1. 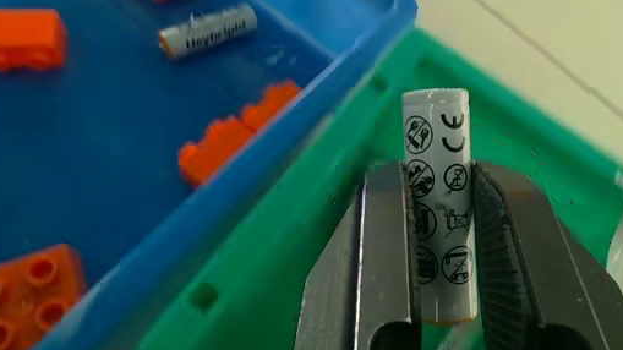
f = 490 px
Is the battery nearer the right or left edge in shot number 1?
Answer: left
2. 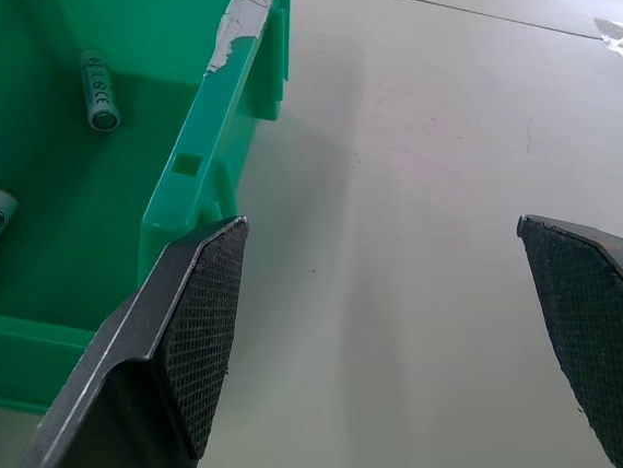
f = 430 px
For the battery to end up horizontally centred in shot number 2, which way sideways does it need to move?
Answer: right
